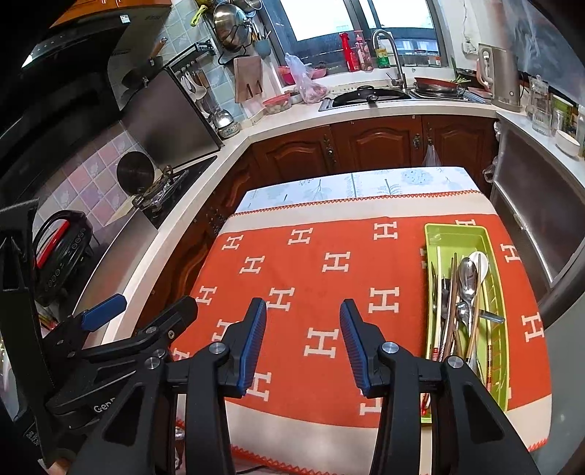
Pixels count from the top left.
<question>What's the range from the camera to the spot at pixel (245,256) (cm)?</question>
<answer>48.4 cm</answer>
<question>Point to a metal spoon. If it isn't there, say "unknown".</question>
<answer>(468,274)</answer>
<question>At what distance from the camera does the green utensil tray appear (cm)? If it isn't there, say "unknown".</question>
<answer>34.4 cm</answer>
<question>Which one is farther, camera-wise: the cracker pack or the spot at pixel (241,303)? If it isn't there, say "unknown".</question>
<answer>unknown</answer>
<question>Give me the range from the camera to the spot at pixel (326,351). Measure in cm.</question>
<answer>29.9 cm</answer>
